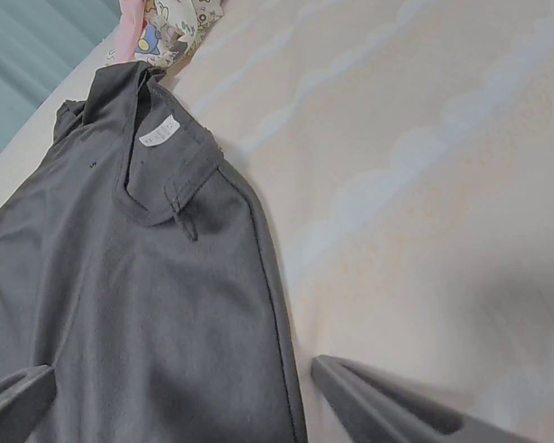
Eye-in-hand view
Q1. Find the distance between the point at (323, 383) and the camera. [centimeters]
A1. 8.1 centimeters

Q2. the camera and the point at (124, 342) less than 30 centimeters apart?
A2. Yes

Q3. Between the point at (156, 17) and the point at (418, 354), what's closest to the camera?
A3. The point at (418, 354)

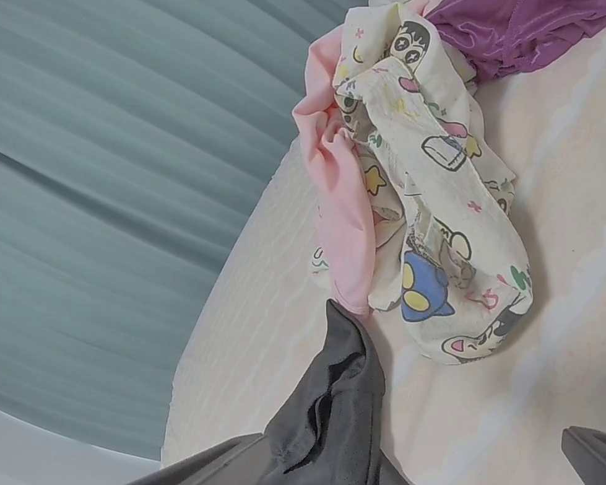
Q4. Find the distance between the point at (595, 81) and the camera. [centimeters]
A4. 14.4 centimeters

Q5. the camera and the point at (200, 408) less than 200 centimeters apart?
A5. Yes

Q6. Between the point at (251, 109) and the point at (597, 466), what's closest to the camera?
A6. The point at (597, 466)

